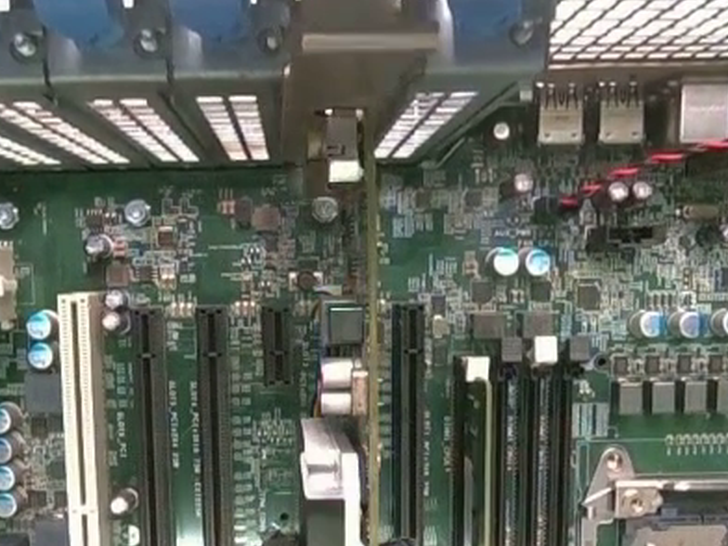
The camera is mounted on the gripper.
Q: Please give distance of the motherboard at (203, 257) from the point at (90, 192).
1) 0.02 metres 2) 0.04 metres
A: 2
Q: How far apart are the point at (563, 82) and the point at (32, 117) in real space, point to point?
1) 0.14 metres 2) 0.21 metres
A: 1
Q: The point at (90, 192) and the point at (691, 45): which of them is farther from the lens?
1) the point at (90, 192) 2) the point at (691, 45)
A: 1
